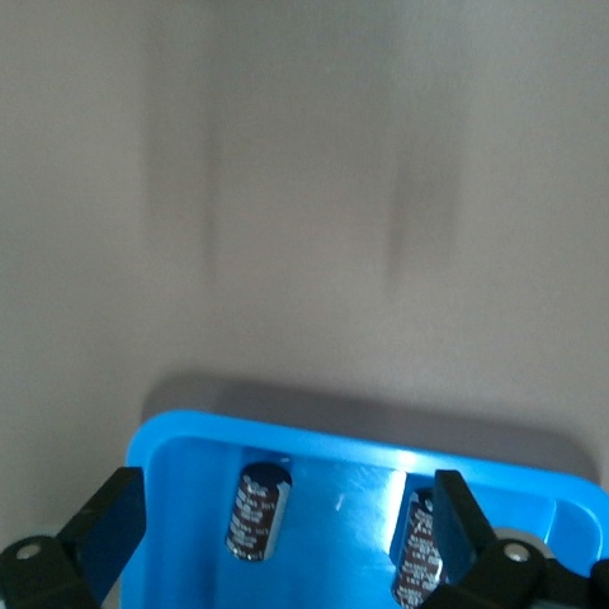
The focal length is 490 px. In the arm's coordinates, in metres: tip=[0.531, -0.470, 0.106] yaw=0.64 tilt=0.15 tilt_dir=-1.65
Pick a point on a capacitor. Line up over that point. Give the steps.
Capacitor: at (263, 487)
Spot straight below the gripper: (322, 379)
Error right in the image ≈ -0.030 m
Error up in the image ≈ -0.052 m
Image right, in the arm's axes = (cos(yaw), sin(yaw)) = (cos(0.64), sin(0.64)) = (0.802, 0.597)
Image up, in the arm's axes = (-sin(yaw), cos(yaw)) = (-0.597, 0.802)
Move = error right · image right + error up · image up = -0.030 · (0.802, 0.597) + (-0.052) · (-0.597, 0.802) = (0.007, -0.060) m
Goal = tip + move = (0.531, -0.470) + (0.007, -0.060) = (0.538, -0.530) m
Distance to move = √(0.007² + (-0.060)²) = 0.060 m
Lined up to begin with (within 0.02 m)? 0.060 ≥ 0.02, so no
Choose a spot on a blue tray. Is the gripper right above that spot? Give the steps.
Blue tray: at (334, 558)
Spot straight below the gripper: (322, 379)
Error right in the image ≈ 0.005 m
Error up in the image ≈ -0.114 m
Image right, in the arm's axes = (cos(yaw), sin(yaw)) = (cos(0.64), sin(0.64)) = (0.802, 0.597)
Image up, in the arm's axes = (-sin(yaw), cos(yaw)) = (-0.597, 0.802)
Move = error right · image right + error up · image up = 0.005 · (0.802, 0.597) + (-0.114) · (-0.597, 0.802) = (0.072, -0.088) m
Goal = tip + move = (0.531, -0.470) + (0.072, -0.088) = (0.603, -0.558) m
Distance to move = √(0.072² + (-0.088)²) = 0.114 m
Lined up (within 0.02 m)? 0.114 ≥ 0.02, so no
